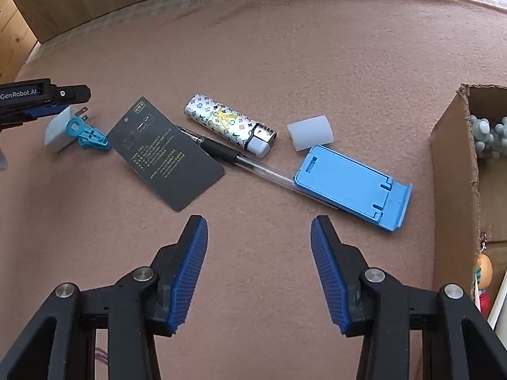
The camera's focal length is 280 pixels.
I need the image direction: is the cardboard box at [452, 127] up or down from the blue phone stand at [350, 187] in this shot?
up
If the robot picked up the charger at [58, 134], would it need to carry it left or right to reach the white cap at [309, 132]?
right
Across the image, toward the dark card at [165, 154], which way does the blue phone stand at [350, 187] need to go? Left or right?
left
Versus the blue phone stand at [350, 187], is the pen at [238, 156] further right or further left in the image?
left
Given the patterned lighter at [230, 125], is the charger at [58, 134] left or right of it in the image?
left
